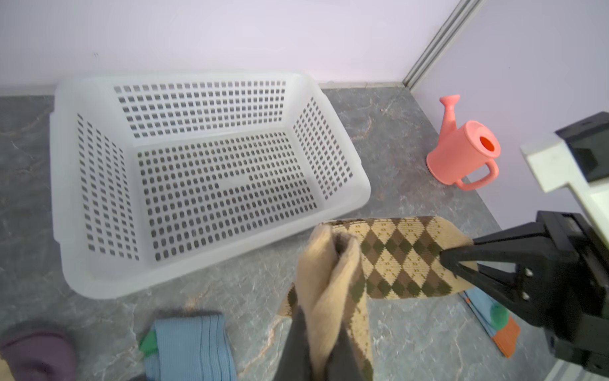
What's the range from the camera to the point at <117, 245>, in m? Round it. That's 0.26 metres.
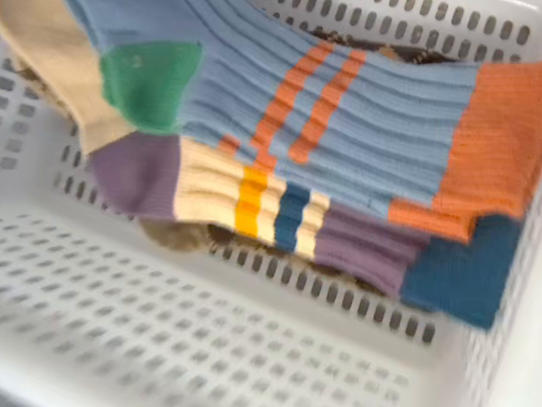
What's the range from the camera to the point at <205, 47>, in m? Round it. That's 0.26 metres.
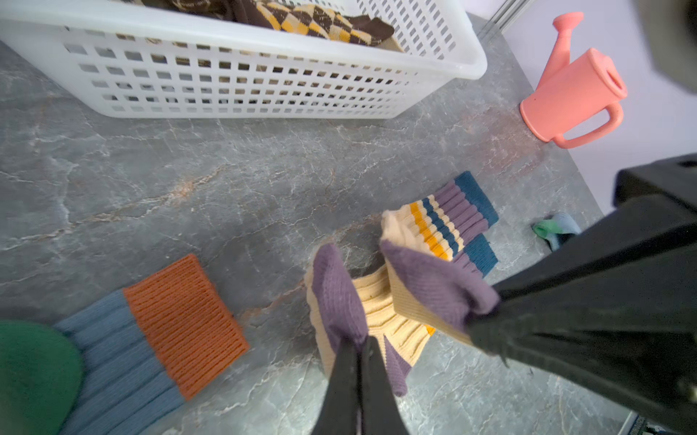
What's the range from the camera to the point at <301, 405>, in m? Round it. That's 0.17 metres.
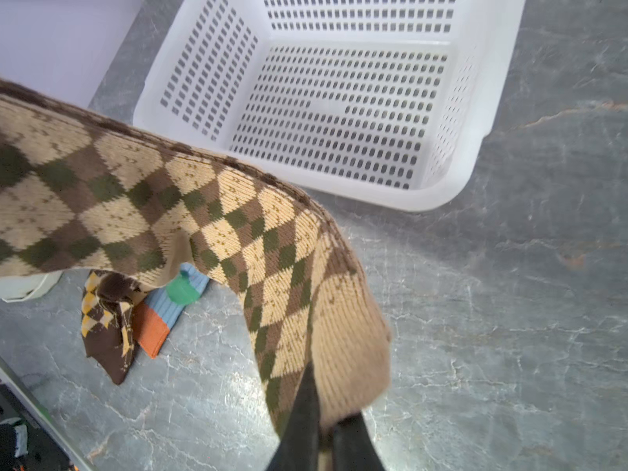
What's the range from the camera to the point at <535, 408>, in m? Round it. That's 0.21 metres.
